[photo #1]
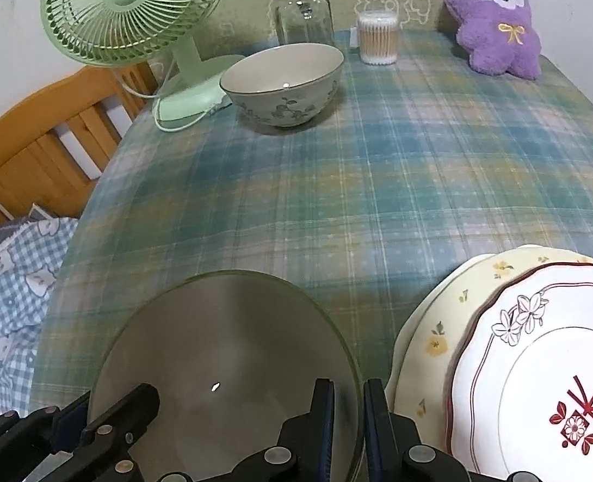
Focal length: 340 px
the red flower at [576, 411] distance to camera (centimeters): 11.9
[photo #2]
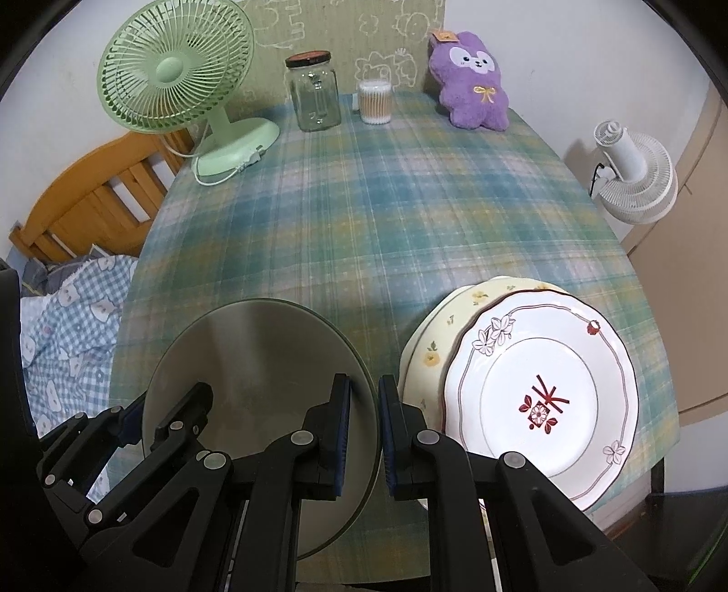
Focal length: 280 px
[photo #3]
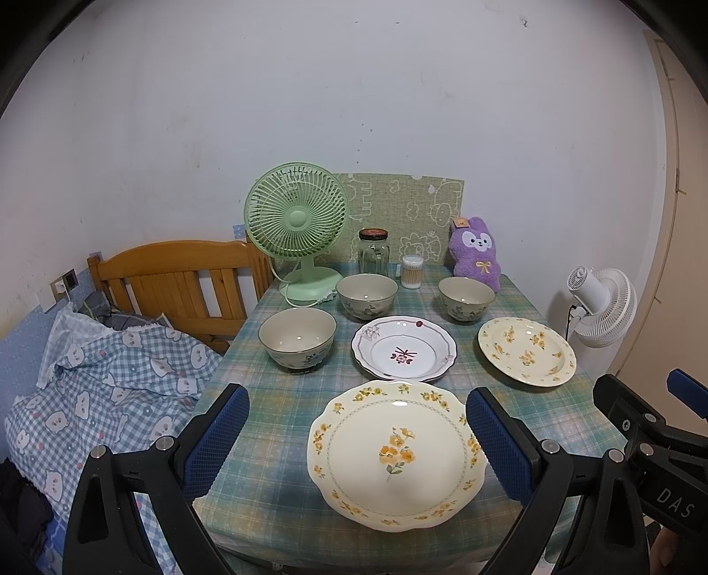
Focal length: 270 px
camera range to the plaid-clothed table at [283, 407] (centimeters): 37.2
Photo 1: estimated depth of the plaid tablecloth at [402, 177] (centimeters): 28.0
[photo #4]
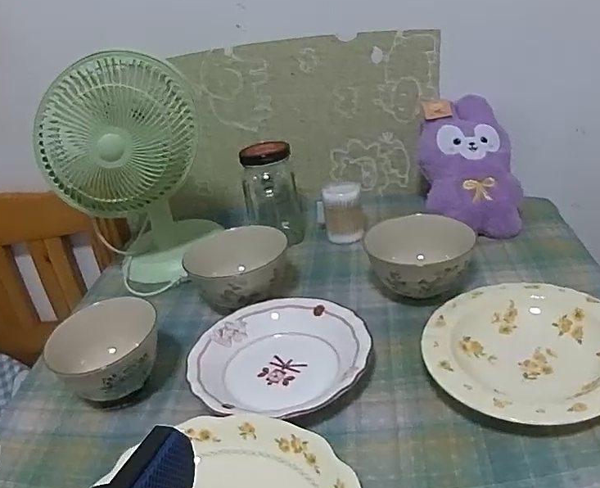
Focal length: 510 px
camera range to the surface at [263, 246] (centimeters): 61.9
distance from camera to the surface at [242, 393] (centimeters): 45.6
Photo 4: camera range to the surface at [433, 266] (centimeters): 49.1
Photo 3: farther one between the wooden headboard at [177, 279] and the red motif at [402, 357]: wooden headboard
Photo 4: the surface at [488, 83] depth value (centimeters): 71.1
